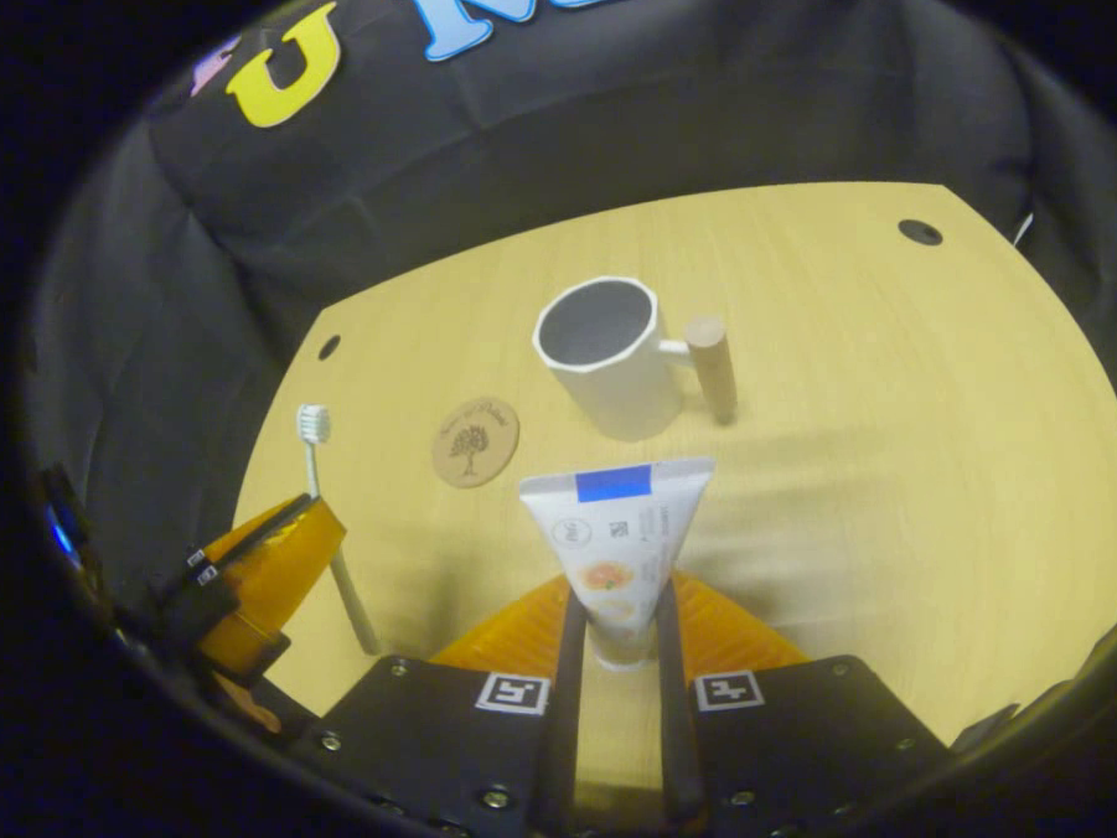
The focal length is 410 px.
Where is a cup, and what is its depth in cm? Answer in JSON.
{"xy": [599, 315], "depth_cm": 26.5}
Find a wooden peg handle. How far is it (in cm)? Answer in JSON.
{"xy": [703, 334], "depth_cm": 20.7}
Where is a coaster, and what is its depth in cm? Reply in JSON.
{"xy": [472, 445], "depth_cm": 33.1}
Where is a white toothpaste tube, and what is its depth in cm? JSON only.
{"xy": [610, 513], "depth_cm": 10.1}
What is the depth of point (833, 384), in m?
0.275
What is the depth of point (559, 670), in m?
0.084
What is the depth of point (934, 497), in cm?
20.8
